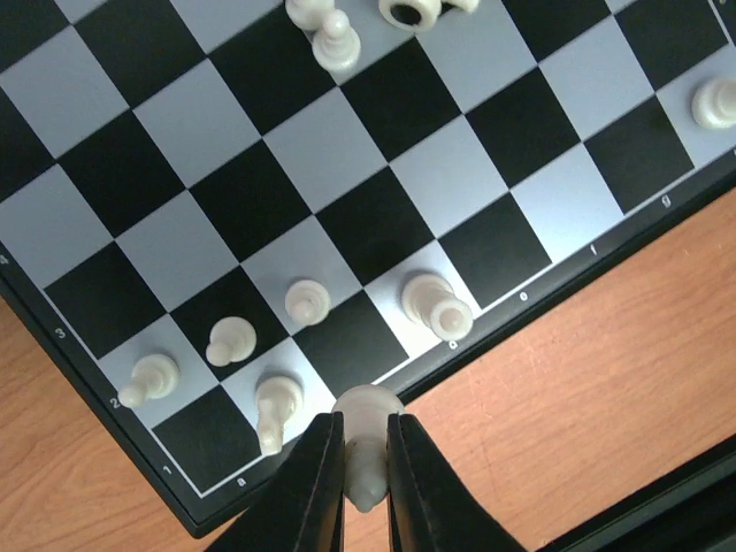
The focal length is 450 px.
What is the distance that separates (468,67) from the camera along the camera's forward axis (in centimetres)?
15.5

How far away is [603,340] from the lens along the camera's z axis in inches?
7.37

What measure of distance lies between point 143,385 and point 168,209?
6.0cm

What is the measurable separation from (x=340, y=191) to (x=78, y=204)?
9.1 centimetres

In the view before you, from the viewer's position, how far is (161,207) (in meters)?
0.156

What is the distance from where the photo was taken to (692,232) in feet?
0.603

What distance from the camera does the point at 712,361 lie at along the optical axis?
0.626 ft

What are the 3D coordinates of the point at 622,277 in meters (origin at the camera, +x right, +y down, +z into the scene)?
(0.107, 0.000, 0.184)

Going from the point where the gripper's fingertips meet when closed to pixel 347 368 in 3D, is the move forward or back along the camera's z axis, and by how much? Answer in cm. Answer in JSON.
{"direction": "forward", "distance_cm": 7.0}

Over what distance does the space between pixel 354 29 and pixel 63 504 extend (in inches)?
8.56

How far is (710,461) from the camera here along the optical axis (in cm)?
20.1

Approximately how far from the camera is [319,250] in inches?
6.30

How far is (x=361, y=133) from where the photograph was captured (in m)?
0.156

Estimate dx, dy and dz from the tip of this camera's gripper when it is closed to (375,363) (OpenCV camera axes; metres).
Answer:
(0.004, -0.003, 0.071)

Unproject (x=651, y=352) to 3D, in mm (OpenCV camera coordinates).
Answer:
(122, 32, 189)

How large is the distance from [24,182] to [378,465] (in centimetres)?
15.3

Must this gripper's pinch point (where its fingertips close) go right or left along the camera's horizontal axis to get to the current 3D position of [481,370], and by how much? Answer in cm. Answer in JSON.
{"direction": "right", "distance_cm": 4.8}

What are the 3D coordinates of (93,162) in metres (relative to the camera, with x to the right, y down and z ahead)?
(-0.093, -0.040, 0.153)

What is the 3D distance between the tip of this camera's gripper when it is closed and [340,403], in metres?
0.017

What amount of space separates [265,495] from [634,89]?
17.7cm

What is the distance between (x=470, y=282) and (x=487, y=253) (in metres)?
0.012

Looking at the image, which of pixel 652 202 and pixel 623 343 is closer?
pixel 652 202

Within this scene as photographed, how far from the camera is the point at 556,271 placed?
165mm

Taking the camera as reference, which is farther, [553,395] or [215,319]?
[553,395]

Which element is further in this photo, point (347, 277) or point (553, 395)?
point (553, 395)
